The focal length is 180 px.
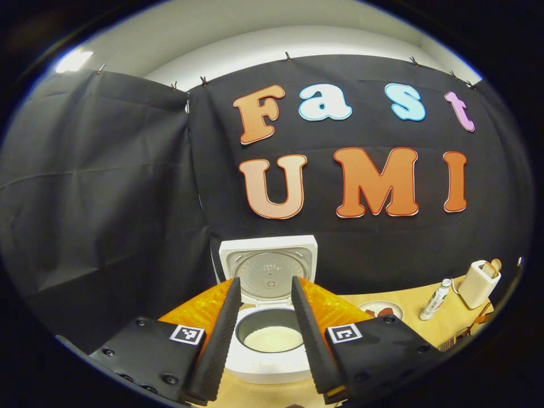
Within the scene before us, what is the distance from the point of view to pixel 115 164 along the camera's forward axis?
526mm

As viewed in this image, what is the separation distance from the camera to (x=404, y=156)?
0.569 m

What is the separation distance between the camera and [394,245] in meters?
0.625

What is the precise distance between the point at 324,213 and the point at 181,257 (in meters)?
0.731

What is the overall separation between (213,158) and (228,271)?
75.7 centimetres

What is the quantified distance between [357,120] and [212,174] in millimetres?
811

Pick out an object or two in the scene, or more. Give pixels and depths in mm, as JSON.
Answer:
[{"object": "cooker", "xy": [268, 340], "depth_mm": 391}]

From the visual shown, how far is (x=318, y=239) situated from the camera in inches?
30.09

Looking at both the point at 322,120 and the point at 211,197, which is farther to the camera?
the point at 211,197

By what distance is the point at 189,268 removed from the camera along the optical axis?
2.729 ft

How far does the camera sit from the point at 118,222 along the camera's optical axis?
517mm

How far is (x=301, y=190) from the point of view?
76.5 centimetres

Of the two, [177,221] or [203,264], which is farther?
[203,264]

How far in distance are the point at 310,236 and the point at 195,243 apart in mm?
731

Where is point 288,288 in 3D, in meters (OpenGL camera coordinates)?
(0.048, -0.262, -0.448)

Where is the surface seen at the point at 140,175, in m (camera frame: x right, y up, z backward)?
(-0.586, 0.146, -0.649)

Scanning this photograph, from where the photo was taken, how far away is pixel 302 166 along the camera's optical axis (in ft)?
2.457

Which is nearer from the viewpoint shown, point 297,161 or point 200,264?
point 297,161
